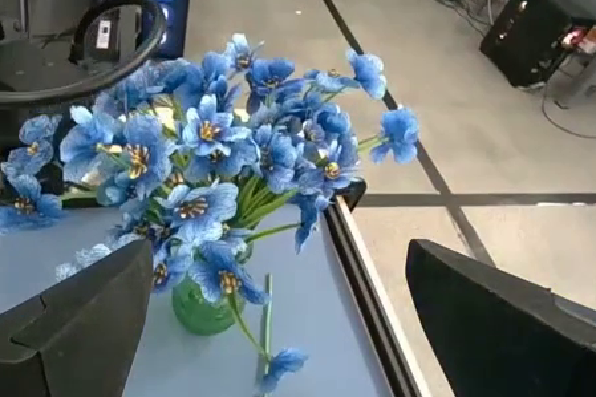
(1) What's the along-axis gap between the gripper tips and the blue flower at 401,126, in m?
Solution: 0.197
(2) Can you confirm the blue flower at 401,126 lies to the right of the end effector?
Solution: yep
